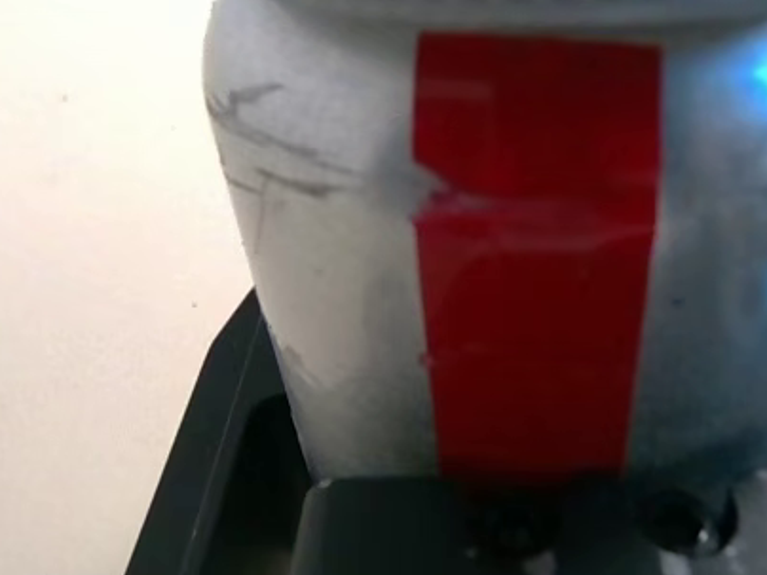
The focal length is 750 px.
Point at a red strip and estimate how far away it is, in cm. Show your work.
Position in the image: (536, 276)
Edges: (418, 252), (650, 262)
Apparent size = sqrt((650 - 418)**2 + (262 - 252)**2) = 232 px
True size ~ 1.7 cm
Distance from the camera = focal length * true size / apparent size = 750 * 1.7 / 232 = 5.5 cm
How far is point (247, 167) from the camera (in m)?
0.06
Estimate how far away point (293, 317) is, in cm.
6.8
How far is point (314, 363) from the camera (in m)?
0.07
